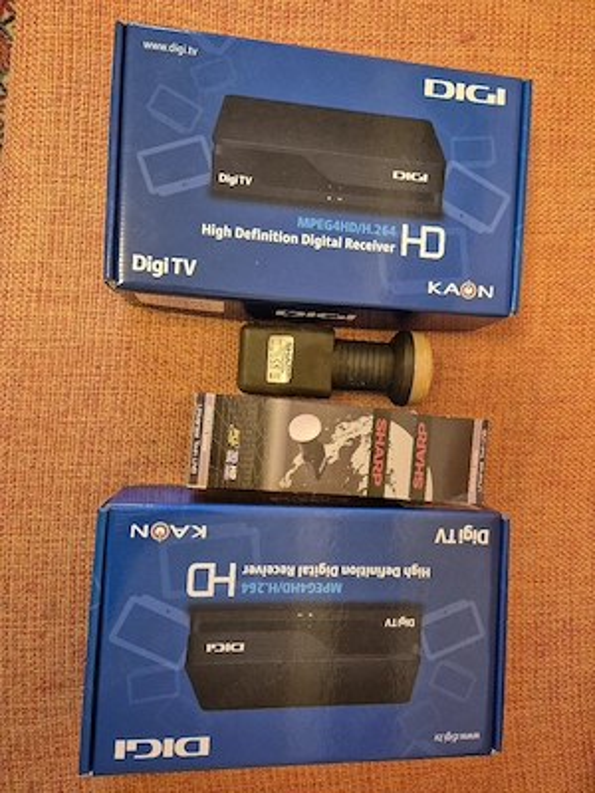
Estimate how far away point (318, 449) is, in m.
0.388
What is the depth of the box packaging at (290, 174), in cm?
41.7
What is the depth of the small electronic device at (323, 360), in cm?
42.3
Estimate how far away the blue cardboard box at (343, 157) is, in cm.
41.7
